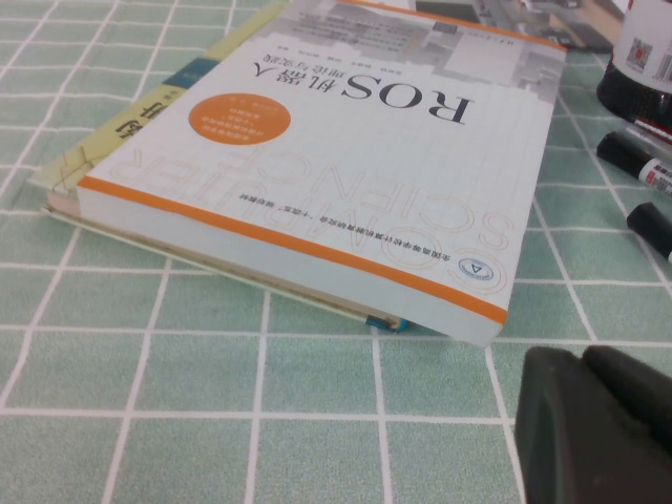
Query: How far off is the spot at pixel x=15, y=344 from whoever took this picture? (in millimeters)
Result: 268 millimeters.
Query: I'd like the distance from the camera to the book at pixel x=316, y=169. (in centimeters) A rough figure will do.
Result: 30 centimeters.
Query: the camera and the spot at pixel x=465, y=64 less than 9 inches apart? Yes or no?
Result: No.
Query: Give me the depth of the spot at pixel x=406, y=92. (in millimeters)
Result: 369 millimeters.
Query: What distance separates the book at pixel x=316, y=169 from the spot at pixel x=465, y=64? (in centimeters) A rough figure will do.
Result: 15 centimeters.
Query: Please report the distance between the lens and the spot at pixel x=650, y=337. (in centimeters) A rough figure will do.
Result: 27 centimeters.
